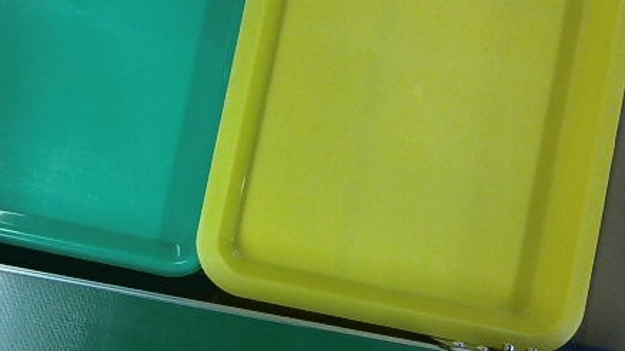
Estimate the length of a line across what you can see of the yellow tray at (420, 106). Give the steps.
True size ≈ 25.9 cm
Edge pixels: (238, 48), (616, 128)
Size in the image = √((616 - 238)² + (128 - 48)²) = 386 px
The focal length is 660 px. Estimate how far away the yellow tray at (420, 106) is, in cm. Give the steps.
Distance = focal length × true size / size in the image = 660 × 25.9 / 386 = 44.3 cm
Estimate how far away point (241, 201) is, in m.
0.46
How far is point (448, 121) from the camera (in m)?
0.47
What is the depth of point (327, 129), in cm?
46.7
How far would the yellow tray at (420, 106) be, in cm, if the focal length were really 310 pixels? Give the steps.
Distance = focal length × true size / size in the image = 310 × 25.9 / 386 = 20.8 cm
